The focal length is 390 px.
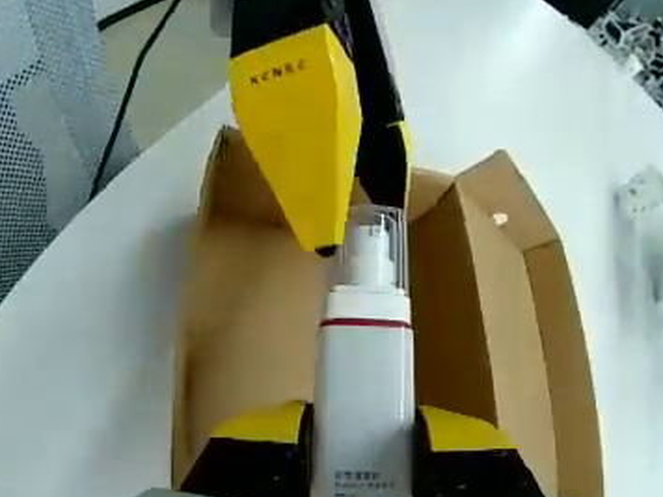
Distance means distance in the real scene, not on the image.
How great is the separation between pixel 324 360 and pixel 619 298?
1.542ft

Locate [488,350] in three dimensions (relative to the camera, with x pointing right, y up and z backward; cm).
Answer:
(8.3, -5.6, -19.4)

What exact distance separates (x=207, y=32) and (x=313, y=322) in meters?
1.688

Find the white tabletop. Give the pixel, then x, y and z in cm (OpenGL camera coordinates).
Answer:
(66, 378), at (-16.3, -8.1, -19.2)

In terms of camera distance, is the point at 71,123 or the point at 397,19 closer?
the point at 71,123

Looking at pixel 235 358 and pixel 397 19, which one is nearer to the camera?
pixel 235 358

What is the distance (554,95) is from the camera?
0.602 meters

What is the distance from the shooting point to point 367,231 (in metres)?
0.125

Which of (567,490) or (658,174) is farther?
(658,174)

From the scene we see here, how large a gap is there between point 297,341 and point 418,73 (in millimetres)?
373

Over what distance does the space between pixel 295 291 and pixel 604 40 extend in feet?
16.269

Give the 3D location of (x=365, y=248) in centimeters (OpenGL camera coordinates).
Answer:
(1.1, 0.0, -12.1)

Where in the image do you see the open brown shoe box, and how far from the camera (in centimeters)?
(224, 304), 24.8 centimeters

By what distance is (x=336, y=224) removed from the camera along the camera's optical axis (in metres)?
0.093

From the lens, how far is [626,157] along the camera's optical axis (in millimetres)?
623

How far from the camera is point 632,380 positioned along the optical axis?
1.129ft

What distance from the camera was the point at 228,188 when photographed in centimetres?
24.6

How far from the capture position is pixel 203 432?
20.6cm

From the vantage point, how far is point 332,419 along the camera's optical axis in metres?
0.096

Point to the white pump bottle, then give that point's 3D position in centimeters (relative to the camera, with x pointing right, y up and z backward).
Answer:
(362, 434), at (0.7, -4.8, -9.3)

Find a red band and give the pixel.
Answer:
(365, 322)
